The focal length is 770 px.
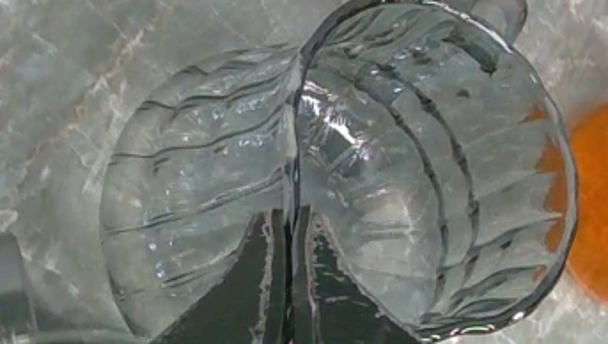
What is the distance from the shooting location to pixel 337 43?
17.8 cm

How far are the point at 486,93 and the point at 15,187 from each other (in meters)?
0.138

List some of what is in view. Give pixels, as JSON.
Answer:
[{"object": "clear ribbed glass dripper", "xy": [444, 160]}]

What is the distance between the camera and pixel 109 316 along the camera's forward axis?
238 mm

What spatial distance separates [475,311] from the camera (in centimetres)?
17.7

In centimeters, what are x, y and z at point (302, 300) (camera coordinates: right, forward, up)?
(0.0, 10.0, -1.7)

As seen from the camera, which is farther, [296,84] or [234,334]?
[296,84]

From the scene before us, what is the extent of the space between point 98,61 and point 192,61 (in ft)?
0.100

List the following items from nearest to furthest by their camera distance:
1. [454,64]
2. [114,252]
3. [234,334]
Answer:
[234,334], [454,64], [114,252]

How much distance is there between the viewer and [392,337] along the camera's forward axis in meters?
0.088

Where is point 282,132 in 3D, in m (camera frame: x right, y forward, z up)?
(-0.005, 0.165, 0.009)

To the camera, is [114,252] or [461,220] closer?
[461,220]

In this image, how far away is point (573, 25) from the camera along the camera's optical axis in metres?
0.324

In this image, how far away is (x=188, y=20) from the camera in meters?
0.250

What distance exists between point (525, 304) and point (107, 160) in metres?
0.133

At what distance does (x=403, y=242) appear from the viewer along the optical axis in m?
0.198

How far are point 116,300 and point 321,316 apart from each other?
0.157 meters

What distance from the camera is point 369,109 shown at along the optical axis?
195mm
